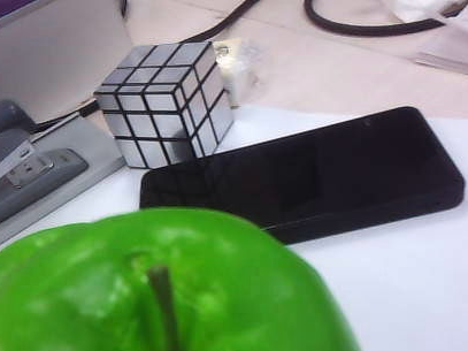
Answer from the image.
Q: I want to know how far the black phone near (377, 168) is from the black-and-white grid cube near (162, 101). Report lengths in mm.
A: About 124 millimeters.
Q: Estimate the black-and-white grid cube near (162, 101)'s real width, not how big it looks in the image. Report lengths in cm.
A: Around 7.7 centimeters across.
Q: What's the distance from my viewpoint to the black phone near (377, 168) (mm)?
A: 271 millimeters or so.
